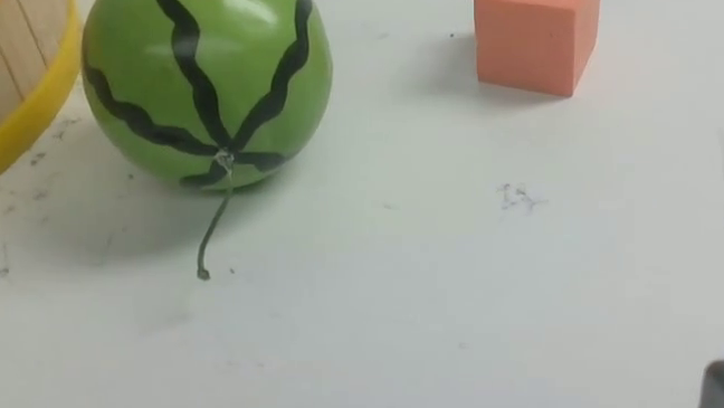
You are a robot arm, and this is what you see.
dist the spot at (270, 155) to the spot at (292, 404) (m): 0.08
camera range to the spot at (568, 186) (m): 0.32
camera depth of the spot at (270, 155) (m): 0.31
dist the spot at (680, 319) to the spot at (101, 370) (m): 0.16
distance camera to the spot at (680, 319) (m): 0.28
camera-to-spot at (572, 286) distance (m): 0.29
the spot at (101, 370) z distance from camera (m): 0.28
the spot at (589, 215) camera range (m): 0.31
